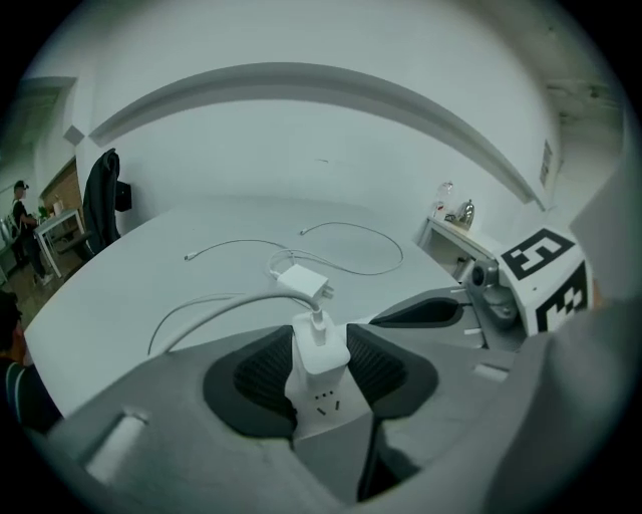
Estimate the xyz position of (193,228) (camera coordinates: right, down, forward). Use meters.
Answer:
(-0.400, -0.082, 0.393)

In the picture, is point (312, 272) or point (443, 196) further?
point (443, 196)

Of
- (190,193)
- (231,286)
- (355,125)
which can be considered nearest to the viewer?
(231,286)

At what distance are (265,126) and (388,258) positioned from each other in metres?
0.982

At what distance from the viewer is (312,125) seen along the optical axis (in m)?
0.734

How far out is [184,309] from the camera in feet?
0.562

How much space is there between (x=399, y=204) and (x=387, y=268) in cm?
85.9

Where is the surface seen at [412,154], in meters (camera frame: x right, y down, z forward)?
(0.618, -0.669, 0.809)

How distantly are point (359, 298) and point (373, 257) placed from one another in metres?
0.158

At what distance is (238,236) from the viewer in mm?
381

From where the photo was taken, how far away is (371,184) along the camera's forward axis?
91.5cm

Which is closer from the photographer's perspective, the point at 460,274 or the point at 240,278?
the point at 240,278

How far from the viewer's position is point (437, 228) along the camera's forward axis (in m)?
0.935

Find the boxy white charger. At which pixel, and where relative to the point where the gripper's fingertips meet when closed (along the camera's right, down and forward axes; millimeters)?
(321,349), offset (-7, 7, -23)

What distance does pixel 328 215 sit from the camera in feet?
2.080

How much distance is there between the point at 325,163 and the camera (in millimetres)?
847

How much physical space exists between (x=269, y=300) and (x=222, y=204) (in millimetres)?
657

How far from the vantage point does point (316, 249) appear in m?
0.372
